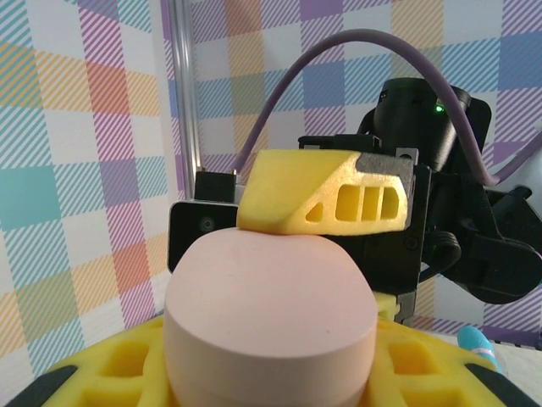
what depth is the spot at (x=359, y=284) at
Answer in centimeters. ~6.5 cm
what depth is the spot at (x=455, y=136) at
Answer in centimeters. ~20.7 cm
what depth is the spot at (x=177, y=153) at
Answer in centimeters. ~81.7 cm
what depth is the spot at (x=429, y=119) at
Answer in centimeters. ~20.1 cm
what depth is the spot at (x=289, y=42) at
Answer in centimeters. ~70.7 cm
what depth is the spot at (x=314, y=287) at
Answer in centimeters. ~6.1 cm
